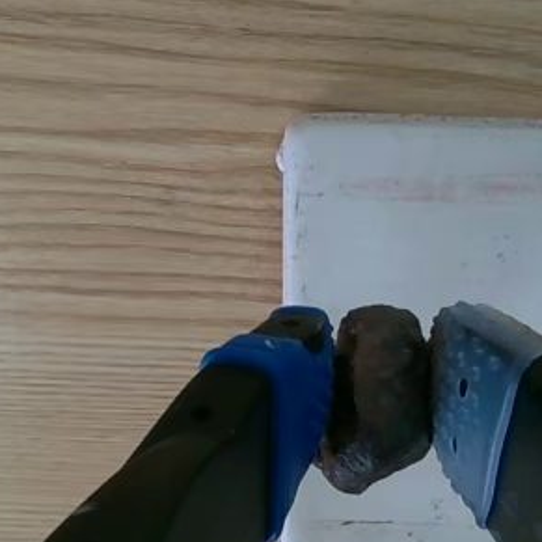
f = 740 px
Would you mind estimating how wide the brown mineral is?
Probably around 0.7 inches.
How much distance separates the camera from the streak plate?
5.2 inches or so.
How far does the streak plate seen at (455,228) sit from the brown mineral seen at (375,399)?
Straight line: 1.3 inches.
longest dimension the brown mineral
1.3 inches end to end.
